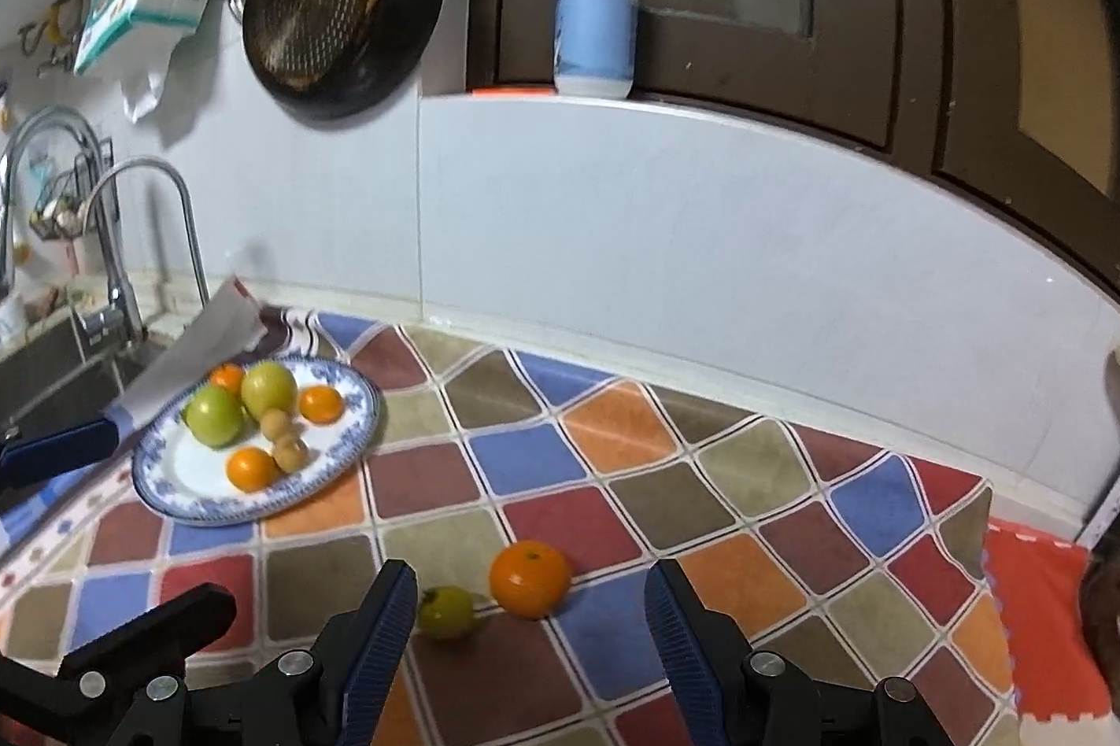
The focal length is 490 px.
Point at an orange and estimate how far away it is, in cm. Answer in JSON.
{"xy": [530, 576], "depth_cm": 23.2}
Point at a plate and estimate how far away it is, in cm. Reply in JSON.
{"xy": [179, 477], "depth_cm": 30.0}
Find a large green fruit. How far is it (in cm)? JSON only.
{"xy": [267, 388], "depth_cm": 34.4}
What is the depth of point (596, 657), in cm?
22.8
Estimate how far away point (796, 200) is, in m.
0.262
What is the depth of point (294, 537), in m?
0.274
